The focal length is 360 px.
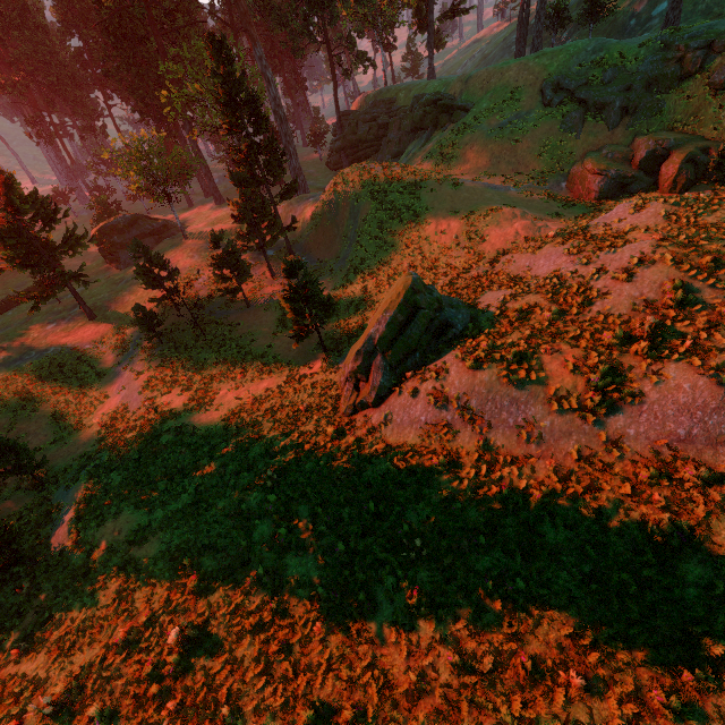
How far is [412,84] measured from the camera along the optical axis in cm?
4281

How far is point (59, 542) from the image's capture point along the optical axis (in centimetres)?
1466

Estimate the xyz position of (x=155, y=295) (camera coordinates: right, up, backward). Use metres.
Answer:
(-19.28, 6.29, -33.81)

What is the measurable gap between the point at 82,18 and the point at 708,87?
73.9 metres

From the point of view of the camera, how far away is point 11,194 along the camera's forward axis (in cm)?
2539

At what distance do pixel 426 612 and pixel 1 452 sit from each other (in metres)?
21.4

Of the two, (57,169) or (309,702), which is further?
(57,169)

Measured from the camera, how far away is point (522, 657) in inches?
257

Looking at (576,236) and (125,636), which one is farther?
(576,236)

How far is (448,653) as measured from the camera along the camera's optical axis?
22.7 feet

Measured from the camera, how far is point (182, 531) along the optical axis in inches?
512

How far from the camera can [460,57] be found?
232 ft

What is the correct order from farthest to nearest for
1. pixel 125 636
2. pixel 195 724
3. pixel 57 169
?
pixel 57 169 → pixel 125 636 → pixel 195 724

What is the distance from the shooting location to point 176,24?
4156 cm

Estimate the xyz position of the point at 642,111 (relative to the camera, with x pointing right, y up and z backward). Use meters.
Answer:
(19.43, 17.39, -25.12)

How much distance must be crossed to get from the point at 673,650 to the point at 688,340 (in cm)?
699

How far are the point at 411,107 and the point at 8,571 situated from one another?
153 ft

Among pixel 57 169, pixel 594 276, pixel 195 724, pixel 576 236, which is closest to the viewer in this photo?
pixel 195 724

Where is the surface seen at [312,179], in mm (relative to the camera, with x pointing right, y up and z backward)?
(-7357, 26701, -52906)

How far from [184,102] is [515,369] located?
5723cm

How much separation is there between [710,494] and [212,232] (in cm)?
2717

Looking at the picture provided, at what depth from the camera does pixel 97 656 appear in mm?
10094

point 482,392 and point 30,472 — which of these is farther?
point 30,472
